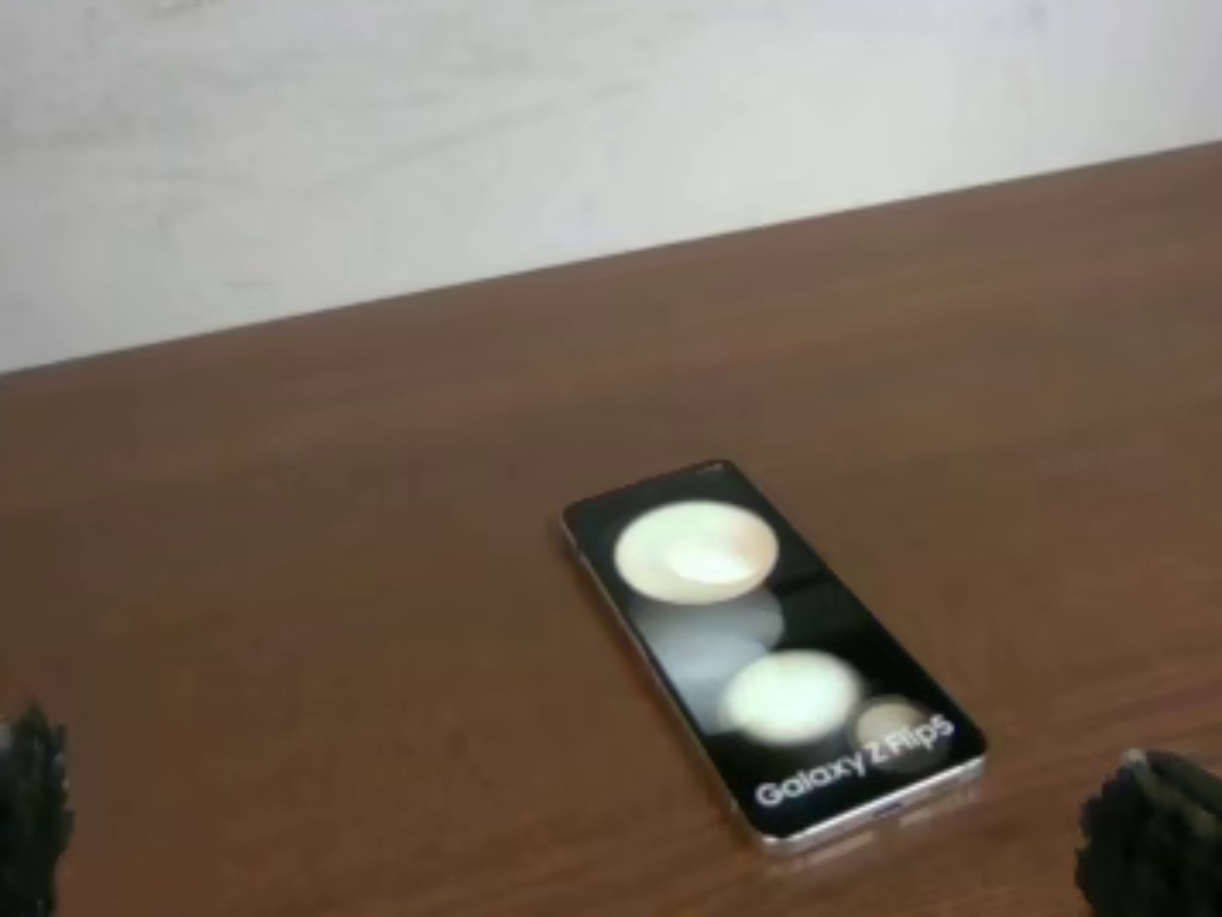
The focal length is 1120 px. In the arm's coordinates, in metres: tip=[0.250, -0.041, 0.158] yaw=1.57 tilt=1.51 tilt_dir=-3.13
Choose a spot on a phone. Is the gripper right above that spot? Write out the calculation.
Phone: pixel (828, 733)
Going straight down, the gripper lands: below the picture
Offset right in the picture ≈ 0.044 m
Offset up in the picture ≈ 0.160 m
Picture right, in the arm's axes = (cos(yaw), sin(yaw)) = (cos(1.57), sin(1.57)) = (0.001, 1.000)
Picture up, in the arm's axes = (-sin(yaw), cos(yaw)) = (-1.000, 0.001)
Move = offset right × picture right + offset up × picture up = 0.044 × (0.001, 1.000) + 0.160 × (-1.000, 0.001) = (-0.160, 0.044) m
Target = tip + move = (0.250, -0.041) + (-0.160, 0.044) = (0.090, 0.003) m
Distance to move = √((-0.160)² + 0.044²) = 0.166 m
Lined up (within 0.02 m)? 0.166 ≥ 0.02, so no
